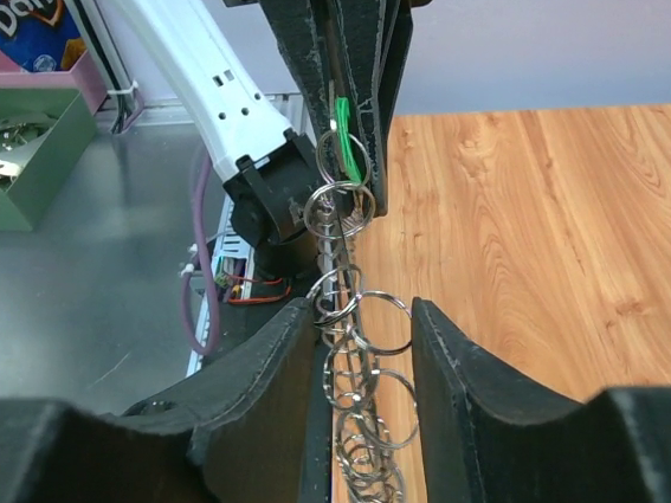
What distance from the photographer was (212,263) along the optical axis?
54.5 centimetres

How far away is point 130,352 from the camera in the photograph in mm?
483

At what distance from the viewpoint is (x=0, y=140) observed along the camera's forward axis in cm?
69.6

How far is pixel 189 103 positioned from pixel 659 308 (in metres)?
0.460

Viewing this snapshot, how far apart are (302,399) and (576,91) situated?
731mm

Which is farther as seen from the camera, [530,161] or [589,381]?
[530,161]

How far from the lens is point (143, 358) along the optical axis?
0.478 meters

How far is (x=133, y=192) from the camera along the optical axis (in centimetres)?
62.7

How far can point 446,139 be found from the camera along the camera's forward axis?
2.127 feet

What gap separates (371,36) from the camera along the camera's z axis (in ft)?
0.460

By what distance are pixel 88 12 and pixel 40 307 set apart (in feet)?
1.192

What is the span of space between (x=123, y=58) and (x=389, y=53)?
61.6 cm

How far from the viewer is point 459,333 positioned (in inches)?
4.39

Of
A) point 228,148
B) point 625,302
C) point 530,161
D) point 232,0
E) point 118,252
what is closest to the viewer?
point 232,0

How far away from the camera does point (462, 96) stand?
0.715 meters

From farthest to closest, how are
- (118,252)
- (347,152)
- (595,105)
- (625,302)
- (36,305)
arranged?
(595,105)
(118,252)
(36,305)
(625,302)
(347,152)

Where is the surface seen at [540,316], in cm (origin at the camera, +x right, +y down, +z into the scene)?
(19.5, 6.2, 47.1)

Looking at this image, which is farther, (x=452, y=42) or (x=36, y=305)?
(x=452, y=42)

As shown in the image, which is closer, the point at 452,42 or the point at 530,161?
the point at 530,161

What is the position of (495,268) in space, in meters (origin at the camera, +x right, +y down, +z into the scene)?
(0.164, 0.017, 0.511)

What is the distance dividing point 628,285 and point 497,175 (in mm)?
194

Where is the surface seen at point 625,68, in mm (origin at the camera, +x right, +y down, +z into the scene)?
(400, -253, 673)

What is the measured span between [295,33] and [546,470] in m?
0.129
